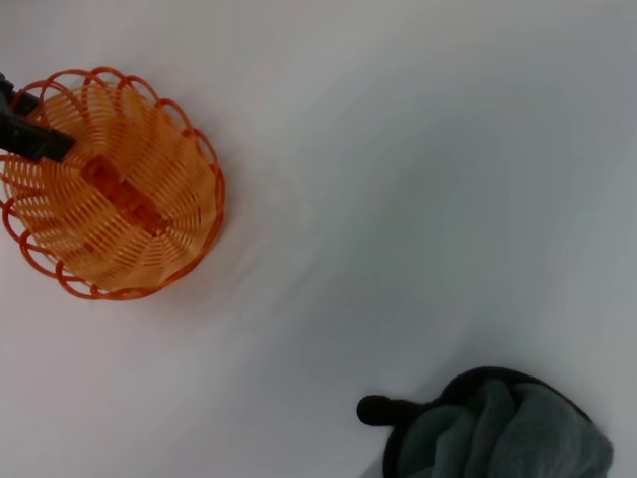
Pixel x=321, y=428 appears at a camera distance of 27.1 centimetres.
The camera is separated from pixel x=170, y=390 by 27.6 centimetres.
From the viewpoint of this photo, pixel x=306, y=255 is 27.7 centimetres away.
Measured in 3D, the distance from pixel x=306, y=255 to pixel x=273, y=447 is 8.4 centimetres.
